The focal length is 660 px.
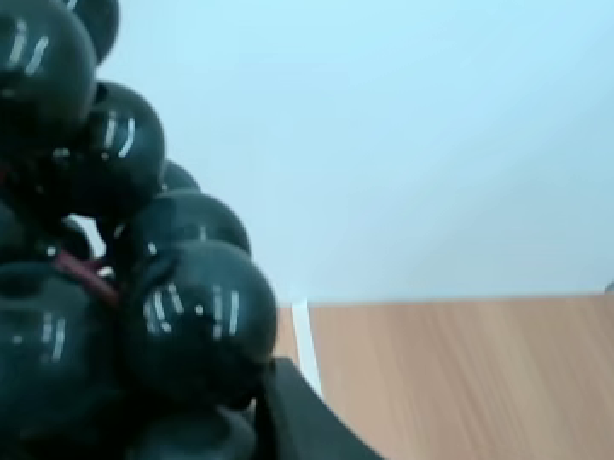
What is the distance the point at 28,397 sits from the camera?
0.078 m

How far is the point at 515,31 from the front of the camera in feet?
1.038

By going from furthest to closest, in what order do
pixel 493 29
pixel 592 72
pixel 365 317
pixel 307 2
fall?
pixel 365 317 → pixel 592 72 → pixel 493 29 → pixel 307 2

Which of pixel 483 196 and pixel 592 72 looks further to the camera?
pixel 483 196

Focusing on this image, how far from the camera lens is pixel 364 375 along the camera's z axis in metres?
0.480

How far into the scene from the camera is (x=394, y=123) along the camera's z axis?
35.8cm

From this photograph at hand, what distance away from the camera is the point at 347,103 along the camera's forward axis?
0.337 m

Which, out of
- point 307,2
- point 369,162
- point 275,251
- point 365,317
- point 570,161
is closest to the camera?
point 307,2

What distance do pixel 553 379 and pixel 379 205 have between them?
0.666 ft

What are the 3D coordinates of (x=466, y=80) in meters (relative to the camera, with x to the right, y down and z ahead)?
(0.079, -0.075, 0.339)

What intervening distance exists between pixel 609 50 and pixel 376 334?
25.3cm

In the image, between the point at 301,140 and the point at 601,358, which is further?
the point at 601,358

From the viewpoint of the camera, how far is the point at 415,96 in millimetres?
342

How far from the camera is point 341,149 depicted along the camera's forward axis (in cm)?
36.9

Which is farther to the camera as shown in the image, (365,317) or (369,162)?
(365,317)

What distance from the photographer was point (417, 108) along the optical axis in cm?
35.0

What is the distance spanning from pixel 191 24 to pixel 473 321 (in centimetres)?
34.0

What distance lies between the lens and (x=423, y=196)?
0.420 m

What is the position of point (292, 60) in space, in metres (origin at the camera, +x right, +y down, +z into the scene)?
(-0.007, -0.079, 0.307)

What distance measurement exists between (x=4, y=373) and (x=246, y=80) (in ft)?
0.827

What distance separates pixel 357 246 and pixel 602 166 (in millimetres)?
159

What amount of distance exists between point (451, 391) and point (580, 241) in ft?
0.467

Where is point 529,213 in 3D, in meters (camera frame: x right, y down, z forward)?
(0.146, -0.011, 0.453)
